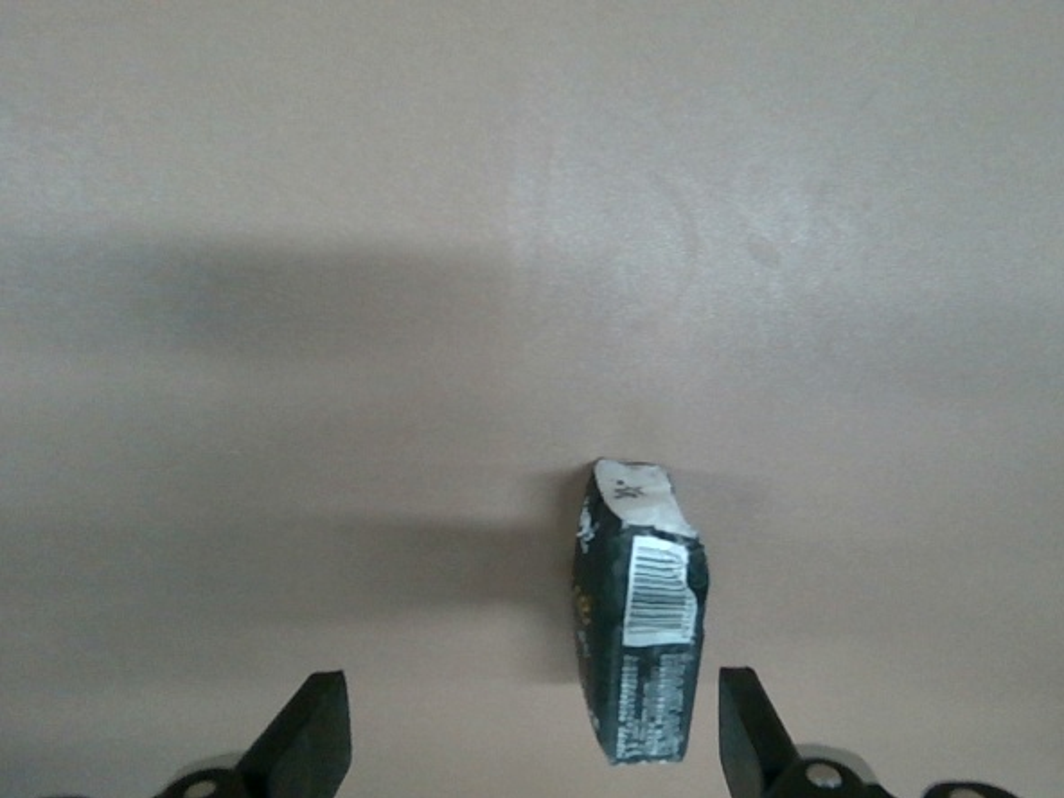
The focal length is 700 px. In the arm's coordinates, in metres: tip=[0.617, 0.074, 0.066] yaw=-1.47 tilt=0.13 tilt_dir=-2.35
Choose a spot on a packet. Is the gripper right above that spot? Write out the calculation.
Packet: pixel (638, 629)
Spot straight below the gripper: (527, 574)
Gap right in the image ≈ 0.028 m
Gap up in the image ≈ 0.005 m (measured parallel to the ground, though from here the point appears below the landing spot)
Image right, in the arm's axes = (cos(yaw), sin(yaw)) = (cos(-1.47), sin(-1.47)) = (0.101, -0.995)
Image up, in the arm's axes = (-sin(yaw), cos(yaw)) = (0.995, 0.101)
Move = gap right · image right + gap up · image up = 0.028 · (0.101, -0.995) + 0.005 · (0.995, 0.101) = (0.008, -0.027) m
Target = tip + move = (0.617, 0.074) + (0.008, -0.027) = (0.625, 0.047) m
Length of the move = √(0.008² + (-0.027)²) = 0.028 m
Lined up (within 0.02 m)? 0.028 ≥ 0.02, so no
